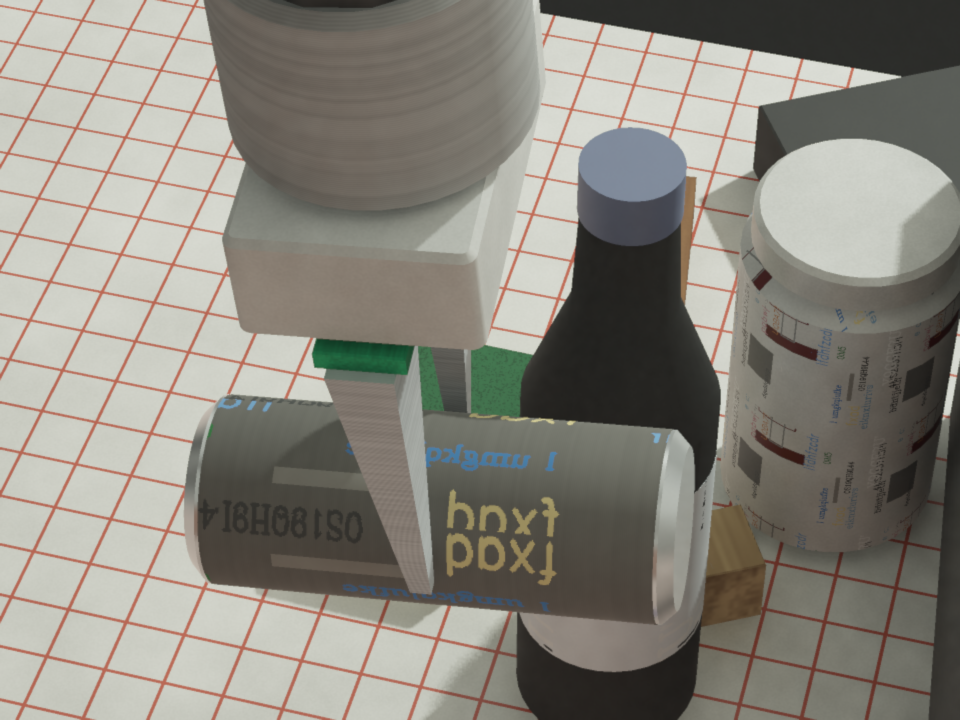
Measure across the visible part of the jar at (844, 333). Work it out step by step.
Physical size ≈ 14.5 cm
Opposite edges: (825, 551), (862, 139)
Apparent size = sqrt((862 - 825)^2 + (551 - 139)^2) = 414 px
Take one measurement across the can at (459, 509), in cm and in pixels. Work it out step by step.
Physical size ≈ 13.8 cm
Opposite edges: (185, 487), (691, 529)
Apparent size = sqrt((691 - 185)^2 + (529 - 487)^2) = 508 px
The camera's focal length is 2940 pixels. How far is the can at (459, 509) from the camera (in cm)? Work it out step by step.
Distance from the camera = focal length * physical size / apparent size = 2940 * 13.8 / 508 = 79.9 cm
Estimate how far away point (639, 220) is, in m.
0.804
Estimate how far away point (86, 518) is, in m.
1.023
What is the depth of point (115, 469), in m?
1.038
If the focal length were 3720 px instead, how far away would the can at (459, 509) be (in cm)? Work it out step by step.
Distance from the camera = focal length * physical size / apparent size = 3720 * 13.8 / 508 = 101.1 cm
